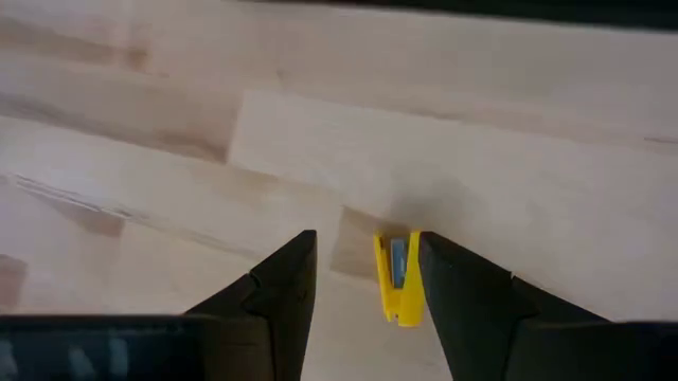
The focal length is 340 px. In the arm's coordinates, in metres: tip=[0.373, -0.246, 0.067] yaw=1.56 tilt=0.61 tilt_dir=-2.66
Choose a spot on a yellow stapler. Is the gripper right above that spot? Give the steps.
Yellow stapler: pixel (399, 277)
Where the gripper would land: (396, 254)
Gap right in the image ≈ 0.002 m
Gap up in the image ≈ -0.010 m
Image right, in the arm's axes = (cos(yaw), sin(yaw)) = (cos(1.56), sin(1.56)) = (0.011, 1.000)
Image up, in the arm's axes = (-sin(yaw), cos(yaw)) = (-1.000, 0.011)
Move = gap right × image right + gap up × image up = 0.002 × (0.011, 1.000) + (-0.010) × (-1.000, 0.011) = (0.010, 0.002) m
New position = tip + move = (0.373, -0.246) + (0.010, 0.002) = (0.383, -0.244) m
Length of the move = √(0.010² + 0.002²) = 0.010 m
Lined up (within 0.02 m)? 0.010 < 0.02, so yes
